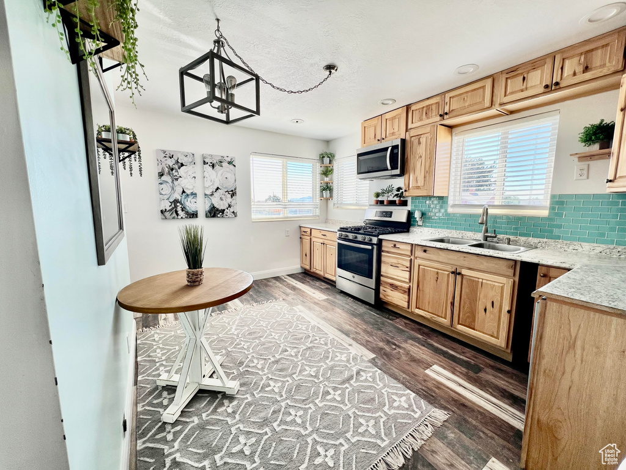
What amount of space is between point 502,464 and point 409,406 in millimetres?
501

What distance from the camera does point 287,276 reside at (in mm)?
4688

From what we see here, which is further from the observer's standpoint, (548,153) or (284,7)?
(548,153)

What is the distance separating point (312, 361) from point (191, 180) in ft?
9.71

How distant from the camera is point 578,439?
1.13 m

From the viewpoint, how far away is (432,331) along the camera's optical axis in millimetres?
2695

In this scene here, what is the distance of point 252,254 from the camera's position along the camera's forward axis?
438 cm

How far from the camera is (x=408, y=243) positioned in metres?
2.87

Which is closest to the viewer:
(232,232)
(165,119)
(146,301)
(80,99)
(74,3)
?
(74,3)

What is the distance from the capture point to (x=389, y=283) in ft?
10.2

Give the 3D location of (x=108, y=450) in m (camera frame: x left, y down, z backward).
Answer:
(0.76, 0.80, -0.96)

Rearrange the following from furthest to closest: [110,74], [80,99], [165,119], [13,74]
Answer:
[165,119], [110,74], [80,99], [13,74]

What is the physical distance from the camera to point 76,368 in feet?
2.17

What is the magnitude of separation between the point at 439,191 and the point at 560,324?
211 centimetres

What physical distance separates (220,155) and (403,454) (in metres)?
3.97

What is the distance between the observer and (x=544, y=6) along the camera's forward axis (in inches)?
61.7

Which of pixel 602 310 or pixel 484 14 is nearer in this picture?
pixel 602 310

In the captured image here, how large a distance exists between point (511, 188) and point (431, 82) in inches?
52.7

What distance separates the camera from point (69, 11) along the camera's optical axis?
74 centimetres

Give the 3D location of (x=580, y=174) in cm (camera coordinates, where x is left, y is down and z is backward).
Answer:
(-224, -51, -215)

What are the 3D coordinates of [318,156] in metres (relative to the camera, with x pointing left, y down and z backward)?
(-0.10, -1.53, -4.98)

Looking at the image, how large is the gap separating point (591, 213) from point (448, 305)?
53.3 inches

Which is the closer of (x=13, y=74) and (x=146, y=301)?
(x=13, y=74)
